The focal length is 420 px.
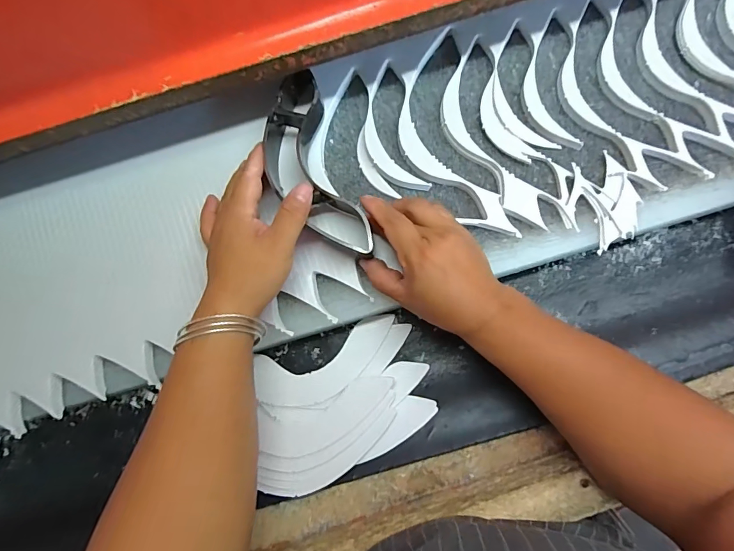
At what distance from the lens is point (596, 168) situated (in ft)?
1.251

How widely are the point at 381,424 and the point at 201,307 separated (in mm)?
186

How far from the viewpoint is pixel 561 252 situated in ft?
1.230

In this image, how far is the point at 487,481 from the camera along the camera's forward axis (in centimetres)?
36.0

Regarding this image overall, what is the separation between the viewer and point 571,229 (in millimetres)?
373

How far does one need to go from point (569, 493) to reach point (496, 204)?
250mm

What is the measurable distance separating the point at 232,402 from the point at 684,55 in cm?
51.2

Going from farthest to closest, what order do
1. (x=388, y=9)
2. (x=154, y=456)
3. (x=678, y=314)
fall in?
(x=678, y=314) > (x=388, y=9) > (x=154, y=456)

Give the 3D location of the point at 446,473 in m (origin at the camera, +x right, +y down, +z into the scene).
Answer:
(0.072, 0.178, 0.371)

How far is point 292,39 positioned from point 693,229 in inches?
16.45

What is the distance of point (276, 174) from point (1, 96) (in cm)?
21.7

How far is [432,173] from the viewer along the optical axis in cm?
39.6

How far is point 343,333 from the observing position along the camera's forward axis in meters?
0.420

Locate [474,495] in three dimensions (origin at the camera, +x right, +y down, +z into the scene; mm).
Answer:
(92, 186, 346)

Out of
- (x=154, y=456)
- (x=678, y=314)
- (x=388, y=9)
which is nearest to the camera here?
(x=154, y=456)

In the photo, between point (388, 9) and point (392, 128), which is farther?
point (392, 128)

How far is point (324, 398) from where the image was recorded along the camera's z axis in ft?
1.304

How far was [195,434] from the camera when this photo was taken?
0.952 ft

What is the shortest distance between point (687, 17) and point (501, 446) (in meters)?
0.447

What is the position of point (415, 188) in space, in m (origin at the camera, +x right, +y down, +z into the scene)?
(0.048, -0.084, 0.400)

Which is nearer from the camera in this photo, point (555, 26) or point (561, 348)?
point (561, 348)

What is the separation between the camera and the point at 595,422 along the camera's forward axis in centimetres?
28.1

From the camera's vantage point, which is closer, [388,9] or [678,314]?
[388,9]
